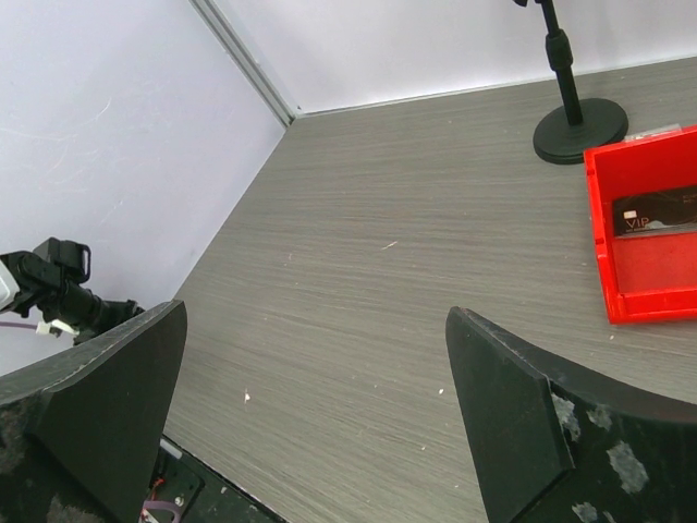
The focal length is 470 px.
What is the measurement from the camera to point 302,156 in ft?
3.180

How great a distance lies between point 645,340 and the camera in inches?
17.59

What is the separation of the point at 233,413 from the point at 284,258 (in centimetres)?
26.6

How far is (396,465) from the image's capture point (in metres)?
0.485

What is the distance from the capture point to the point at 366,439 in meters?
0.519

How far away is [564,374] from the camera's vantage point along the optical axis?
9.2 centimetres

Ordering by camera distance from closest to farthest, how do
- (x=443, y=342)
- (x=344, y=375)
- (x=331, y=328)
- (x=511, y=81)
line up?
(x=443, y=342), (x=344, y=375), (x=331, y=328), (x=511, y=81)

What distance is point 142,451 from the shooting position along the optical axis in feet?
0.374

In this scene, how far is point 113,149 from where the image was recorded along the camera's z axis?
0.851 meters

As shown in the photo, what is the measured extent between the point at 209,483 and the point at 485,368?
570mm

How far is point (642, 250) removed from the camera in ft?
1.631

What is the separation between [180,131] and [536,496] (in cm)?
99.0

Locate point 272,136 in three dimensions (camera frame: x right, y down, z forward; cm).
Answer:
(-18.6, -30.3, 113.8)

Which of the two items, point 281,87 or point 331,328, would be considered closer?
point 331,328

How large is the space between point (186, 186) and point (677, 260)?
84.4 cm

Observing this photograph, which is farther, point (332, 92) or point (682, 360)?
point (332, 92)

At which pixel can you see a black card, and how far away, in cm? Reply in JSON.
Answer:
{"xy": [668, 208], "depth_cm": 50.4}

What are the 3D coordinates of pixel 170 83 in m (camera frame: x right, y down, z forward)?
(-0.357, -0.357, 0.921)
